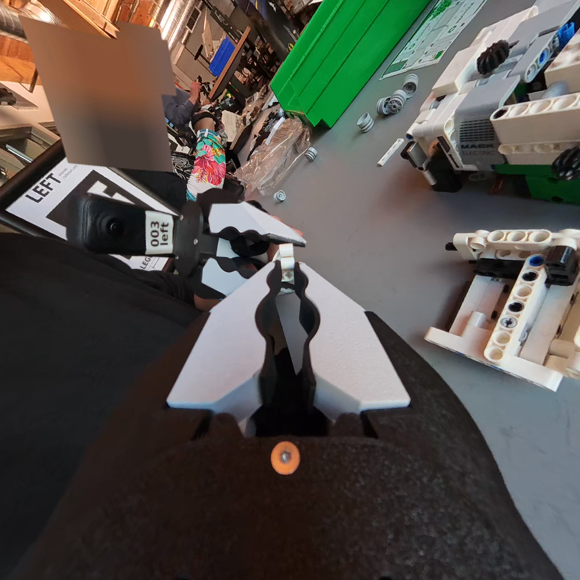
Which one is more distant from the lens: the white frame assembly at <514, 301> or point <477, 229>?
point <477, 229>
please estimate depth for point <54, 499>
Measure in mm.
about 175 millimeters
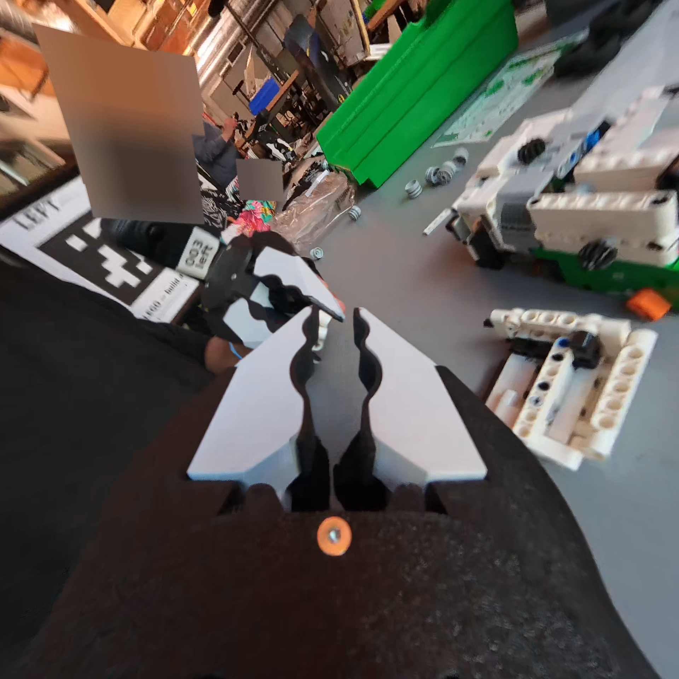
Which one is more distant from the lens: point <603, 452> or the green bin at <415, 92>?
the green bin at <415, 92>
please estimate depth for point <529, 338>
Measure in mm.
about 159 millimeters
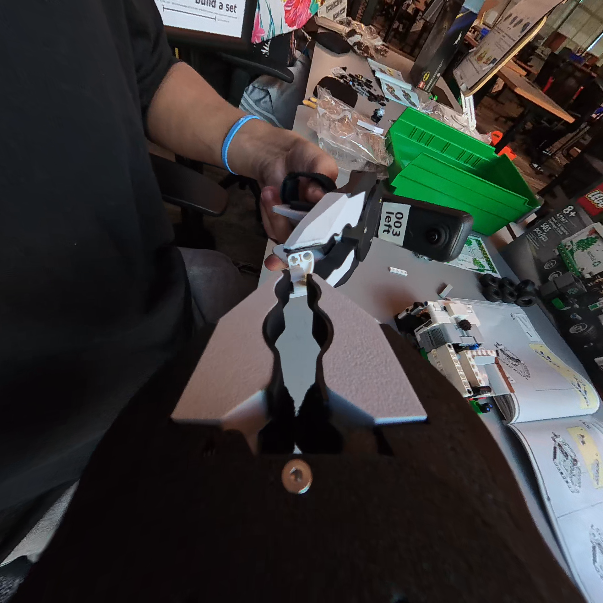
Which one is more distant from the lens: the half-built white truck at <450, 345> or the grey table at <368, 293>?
the grey table
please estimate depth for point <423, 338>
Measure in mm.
about 308 millimeters
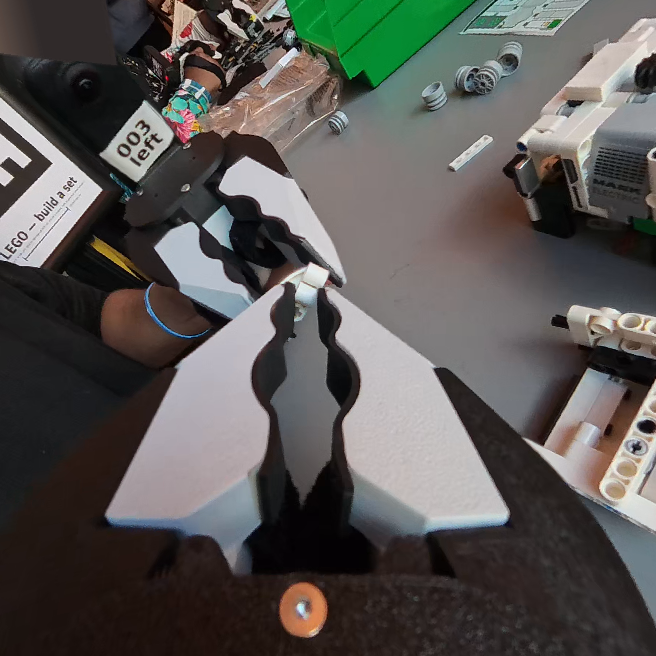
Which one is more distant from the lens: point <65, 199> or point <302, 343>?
point <65, 199>
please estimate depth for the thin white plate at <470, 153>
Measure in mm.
about 296 millimeters
